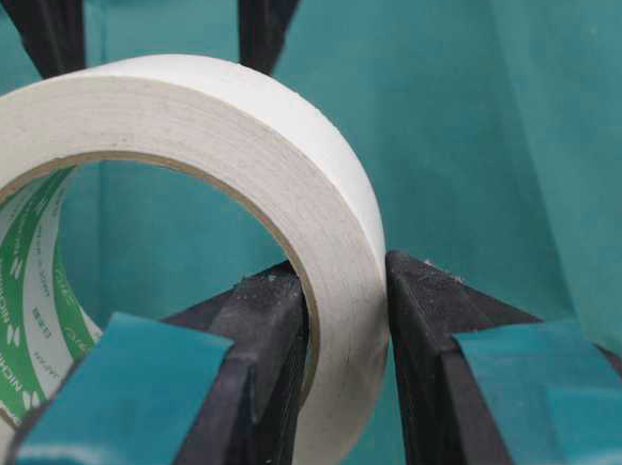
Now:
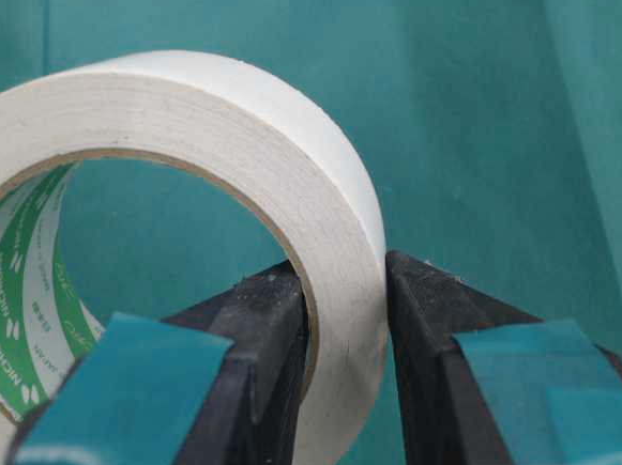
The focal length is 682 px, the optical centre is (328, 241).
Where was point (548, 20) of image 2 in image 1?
[497, 44]
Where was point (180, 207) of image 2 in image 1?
[208, 190]
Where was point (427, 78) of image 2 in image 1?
[403, 89]
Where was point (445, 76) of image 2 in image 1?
[417, 88]
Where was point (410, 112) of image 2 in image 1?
[389, 115]
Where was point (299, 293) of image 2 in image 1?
on the gripper
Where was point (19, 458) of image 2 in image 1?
on the gripper
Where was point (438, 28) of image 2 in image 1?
[411, 51]
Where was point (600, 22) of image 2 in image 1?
[537, 45]
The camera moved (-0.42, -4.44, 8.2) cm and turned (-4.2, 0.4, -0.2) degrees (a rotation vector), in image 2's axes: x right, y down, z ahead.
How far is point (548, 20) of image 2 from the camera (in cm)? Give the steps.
In image 1: (497, 44)
Lens distortion: small
With the camera's turn undone = (497, 44) rotated by (4.2, -0.4, 0.2) degrees = (497, -10)
Parallax in x = 497 − 548 = -51 px
Pixels from centre = 497 − 328 = 169 px
Depth = (focal length × move right − pixels from centre × move ahead) / parallax = (682 × (-0.42) − 169 × 8.2) / (-51) = (-286.44 − 1385.8) / (-51) = -1672.24 / (-51) = 32.8 cm
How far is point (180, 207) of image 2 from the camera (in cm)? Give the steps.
In image 1: (208, 190)
Lens distortion: small
With the camera's turn undone = (208, 190) rotated by (4.2, -0.4, 0.2) degrees = (202, 139)
Parallax in y = 139 − 207 = -68 px
Pixels from centre = 139 − 241 = -102 px
Depth = (focal length × move down − pixels from centre × move ahead) / parallax = (682 × (-4.44) − (-102) × 8.2) / (-68) = (-3028.08 − (-836.4)) / (-68) = -2191.68 / (-68) = 32.2 cm
